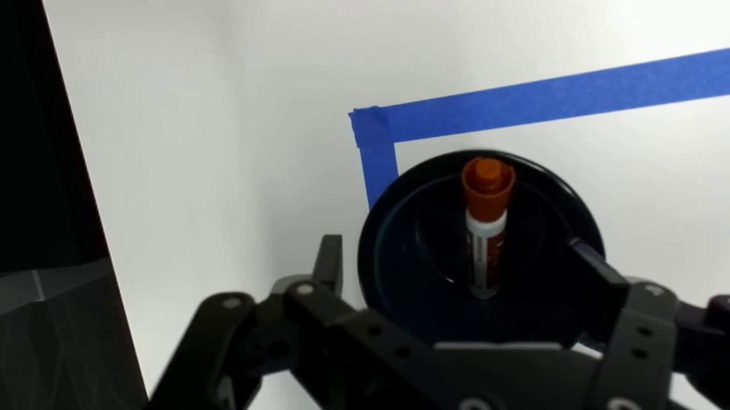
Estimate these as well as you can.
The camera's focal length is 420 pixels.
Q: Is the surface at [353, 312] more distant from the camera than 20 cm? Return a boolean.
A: False
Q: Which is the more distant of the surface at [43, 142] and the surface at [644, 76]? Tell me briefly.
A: The surface at [43, 142].
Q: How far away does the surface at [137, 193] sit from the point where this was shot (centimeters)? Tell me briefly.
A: Approximately 34 cm.
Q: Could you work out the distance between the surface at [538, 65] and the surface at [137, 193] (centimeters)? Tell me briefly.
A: Around 31 cm, point to point.
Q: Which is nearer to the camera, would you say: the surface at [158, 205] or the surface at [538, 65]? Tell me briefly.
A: The surface at [538, 65] is the nearer one.
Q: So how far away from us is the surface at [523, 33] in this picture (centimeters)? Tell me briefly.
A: About 24 cm.
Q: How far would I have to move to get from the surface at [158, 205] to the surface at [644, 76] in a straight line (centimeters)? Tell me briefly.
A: I'd say 34 cm.
